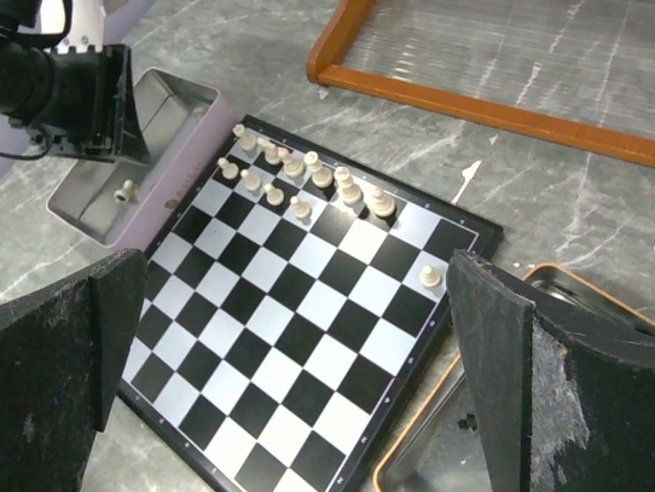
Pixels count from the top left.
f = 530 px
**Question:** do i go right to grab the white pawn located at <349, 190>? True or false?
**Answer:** true

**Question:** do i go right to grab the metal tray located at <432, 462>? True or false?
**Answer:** true

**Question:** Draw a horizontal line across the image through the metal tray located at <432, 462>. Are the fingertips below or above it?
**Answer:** above

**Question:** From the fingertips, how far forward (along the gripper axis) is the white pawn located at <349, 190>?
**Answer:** 21.5 centimetres

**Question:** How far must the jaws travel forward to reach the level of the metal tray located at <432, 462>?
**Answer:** 1.3 centimetres

